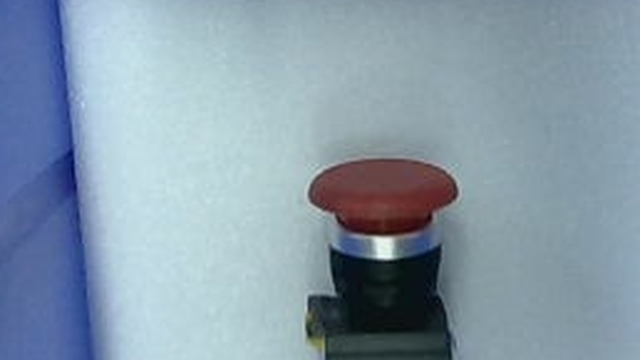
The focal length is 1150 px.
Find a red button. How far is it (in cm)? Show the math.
Location: (373, 194)
Opposite edges: (308, 196), (457, 196)
Span in pixels = 457 − 308 = 149 px
True span ≈ 3.7 cm
Depth = focal length × true span ÷ span in pixels = 1150 × 3.7 ÷ 149 = 28.6 cm
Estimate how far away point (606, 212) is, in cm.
31.7
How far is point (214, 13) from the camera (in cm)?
30.8
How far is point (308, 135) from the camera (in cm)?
31.3
